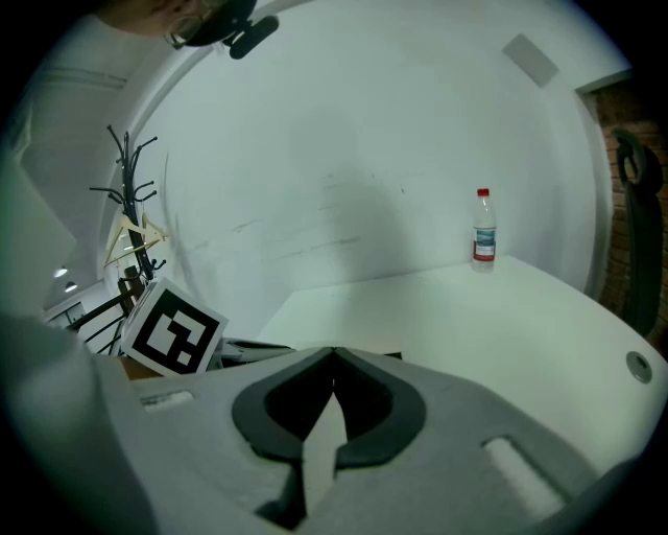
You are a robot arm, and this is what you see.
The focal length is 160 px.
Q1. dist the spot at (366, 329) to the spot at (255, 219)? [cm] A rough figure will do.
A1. 52 cm

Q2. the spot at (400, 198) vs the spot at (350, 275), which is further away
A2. The spot at (350, 275)

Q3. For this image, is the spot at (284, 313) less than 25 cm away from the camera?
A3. No

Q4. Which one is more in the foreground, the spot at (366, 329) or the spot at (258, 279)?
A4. The spot at (366, 329)

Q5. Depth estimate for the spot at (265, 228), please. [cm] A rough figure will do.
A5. 54 cm

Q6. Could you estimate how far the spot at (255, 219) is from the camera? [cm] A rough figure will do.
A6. 54 cm

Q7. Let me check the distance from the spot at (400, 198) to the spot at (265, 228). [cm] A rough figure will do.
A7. 47 cm

